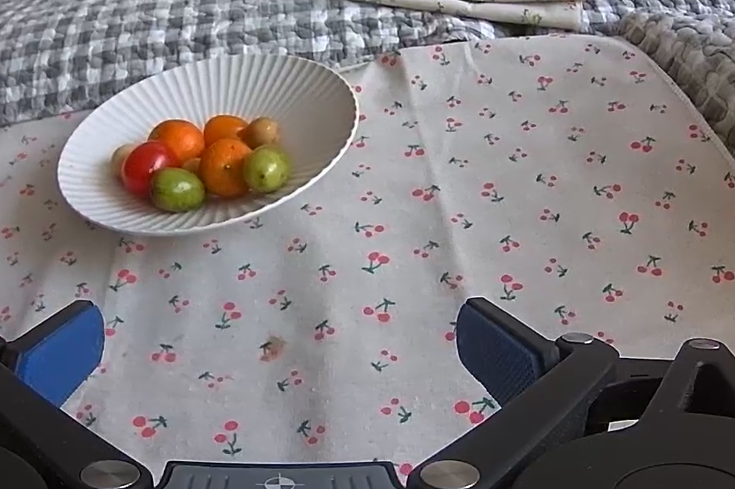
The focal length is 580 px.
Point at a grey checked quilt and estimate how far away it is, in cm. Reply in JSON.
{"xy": [71, 27], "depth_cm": 56.7}
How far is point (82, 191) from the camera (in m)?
0.37
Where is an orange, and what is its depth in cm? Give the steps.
Location: (222, 157)
Opposite edges: (222, 196), (227, 138)
Size in the image = sqrt((227 - 222)^2 + (196 - 138)^2) = 58 px
Actual size: about 3.7 cm
Distance = focal length * actual size / size in the image = 580 * 3.7 / 58 = 37.0 cm
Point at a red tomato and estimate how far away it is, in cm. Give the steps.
Location: (153, 157)
Opposite edges: (126, 187), (167, 145)
Size in the image = sqrt((167 - 126)^2 + (187 - 145)^2) = 59 px
Actual size: about 3.9 cm
Distance = focal length * actual size / size in the image = 580 * 3.9 / 59 = 38.3 cm
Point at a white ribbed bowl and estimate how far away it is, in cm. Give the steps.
Location: (312, 104)
Opposite edges: (62, 192), (354, 95)
Size in the image = sqrt((354 - 62)^2 + (192 - 95)^2) = 308 px
Actual size: about 21.1 cm
Distance = focal length * actual size / size in the image = 580 * 21.1 / 308 = 39.7 cm
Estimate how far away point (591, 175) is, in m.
0.34
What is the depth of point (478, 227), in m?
0.33
